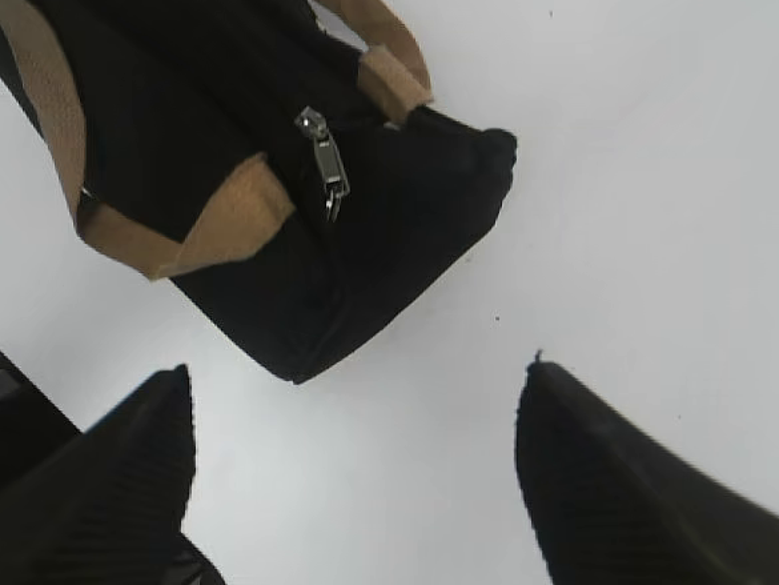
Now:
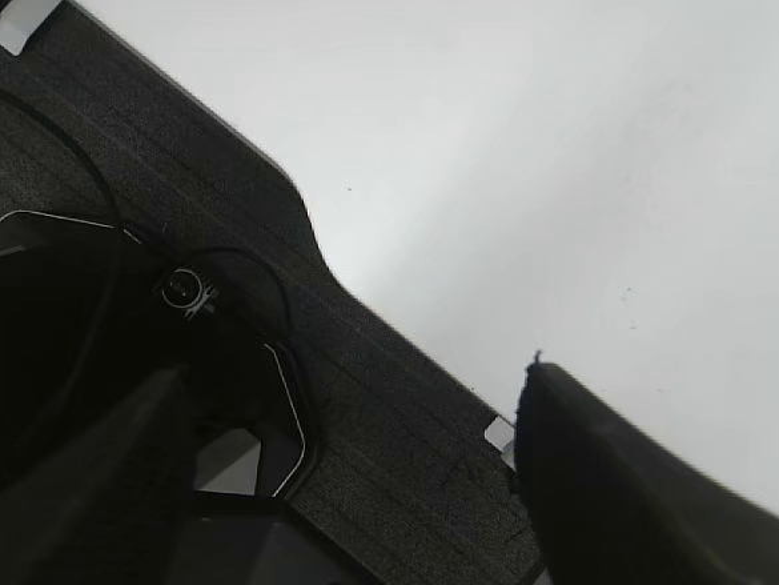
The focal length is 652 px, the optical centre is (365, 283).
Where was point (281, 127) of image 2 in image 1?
[222, 544]
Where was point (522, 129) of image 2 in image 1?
[397, 568]
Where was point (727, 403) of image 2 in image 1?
out of view
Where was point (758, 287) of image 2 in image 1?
out of view
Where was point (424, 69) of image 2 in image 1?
[331, 513]
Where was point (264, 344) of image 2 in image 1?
hidden
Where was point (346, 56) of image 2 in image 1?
[276, 495]
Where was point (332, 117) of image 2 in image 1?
[260, 541]
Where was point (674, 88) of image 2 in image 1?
[506, 551]
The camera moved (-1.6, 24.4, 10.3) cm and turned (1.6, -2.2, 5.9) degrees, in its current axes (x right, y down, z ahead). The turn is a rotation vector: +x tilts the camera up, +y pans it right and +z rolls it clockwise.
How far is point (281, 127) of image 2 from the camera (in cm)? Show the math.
In image 1: (222, 544)
Lens distortion: small
Without the rotation = (222, 544) rotated by (-1.6, 2.2, -5.9) degrees = (275, 576)
Parallax in y = 576 - 127 = 449 px
Pixels from centre = 576 - 283 = 293 px
Depth = (focal length * move down - pixels from centre * move ahead) / parallax = (652 * 24.4 - 293 * 10.3) / 449 = (15908.8 - 3017.9) / 449 = 12890.9 / 449 = 28.7 cm
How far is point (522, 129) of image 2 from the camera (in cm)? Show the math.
In image 1: (397, 568)
Lens distortion: small
Without the rotation = (397, 568) rotated by (-1.6, 2.2, -5.9) degrees = (453, 585)
Parallax in y = 585 - 129 = 456 px
Pixels from centre = 585 - 283 = 302 px
Depth = (focal length * move down - pixels from centre * move ahead) / parallax = (652 * 24.4 - 302 * 10.3) / 456 = (15908.8 - 3110.6) / 456 = 12798.2 / 456 = 28.1 cm
